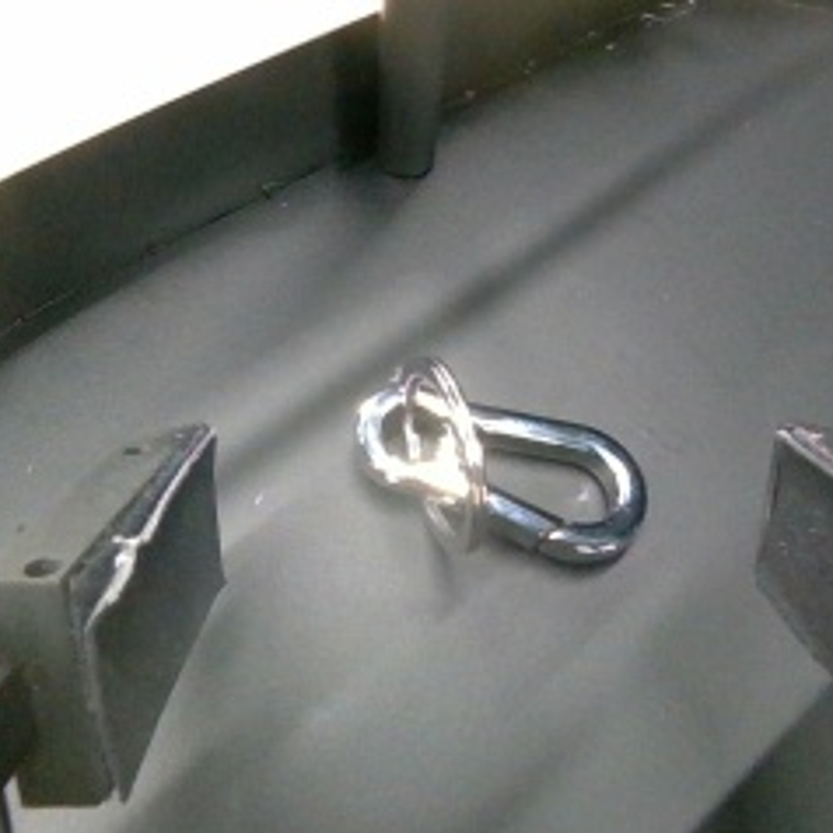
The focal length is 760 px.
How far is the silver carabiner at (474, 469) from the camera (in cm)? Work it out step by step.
True span ~ 5.0 cm
Opposite edges: (359, 419), (631, 538)
Span in the image = sqrt((631 - 359)**2 + (538 - 419)**2) = 297 px
Distance from the camera = focal length * true span / span in the image = 760 * 5.0 / 297 = 12.8 cm
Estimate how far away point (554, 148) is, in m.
0.168
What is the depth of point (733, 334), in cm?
14.9
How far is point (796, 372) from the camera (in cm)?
14.7
